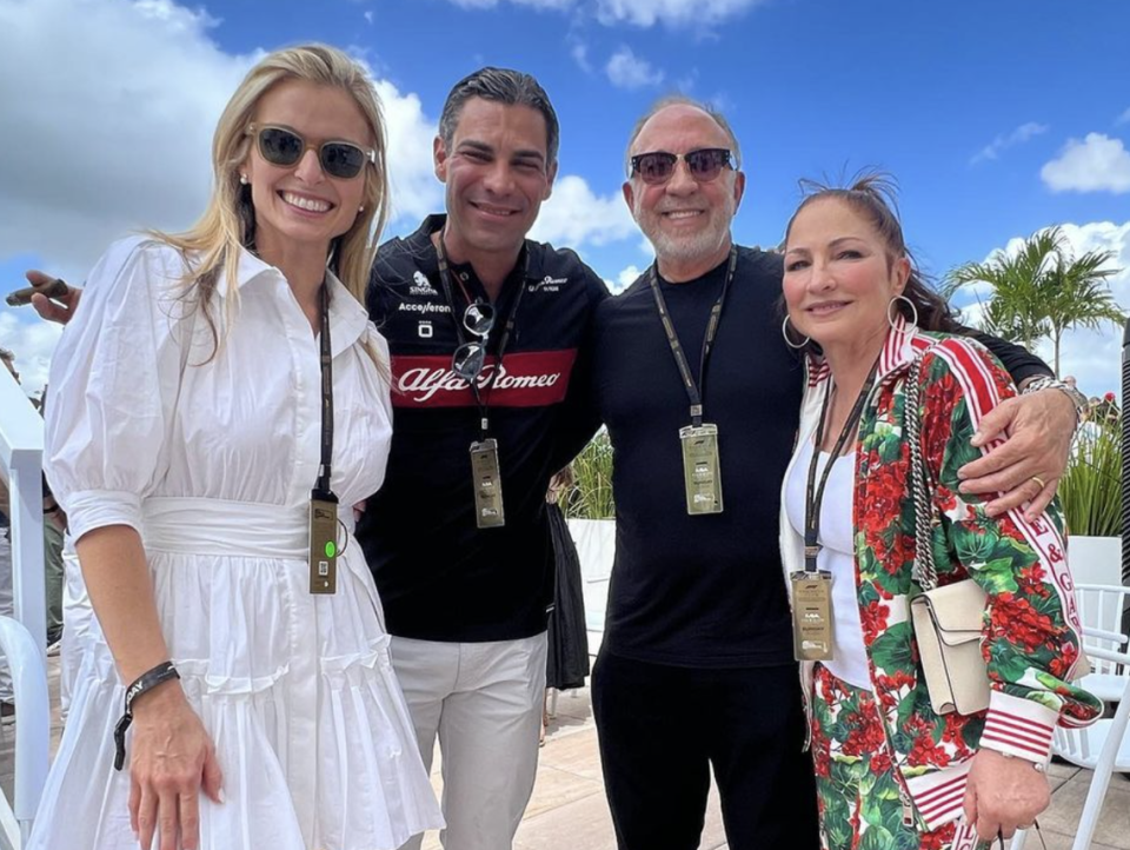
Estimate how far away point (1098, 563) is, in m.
4.859
